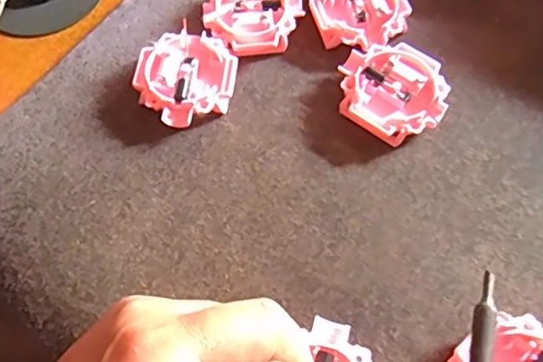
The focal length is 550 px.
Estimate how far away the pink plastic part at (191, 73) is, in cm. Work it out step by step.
Edge pixels: (184, 19), (184, 128)
Physical size ≈ 5.9 cm
Size in pixels = 128 - 19 = 109 px
Distance = focal length * physical size / size in pixels = 550 * 5.9 / 109 = 29.8 cm
